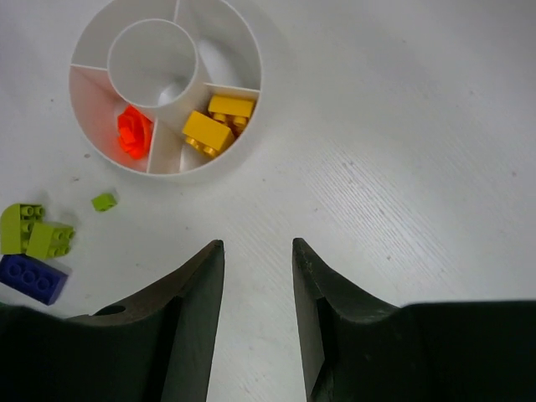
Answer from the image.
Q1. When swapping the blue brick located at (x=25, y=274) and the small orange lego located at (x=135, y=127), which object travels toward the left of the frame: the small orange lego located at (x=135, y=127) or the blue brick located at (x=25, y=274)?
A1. the small orange lego

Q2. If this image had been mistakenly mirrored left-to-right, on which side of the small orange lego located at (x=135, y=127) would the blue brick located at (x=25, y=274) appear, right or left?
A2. right

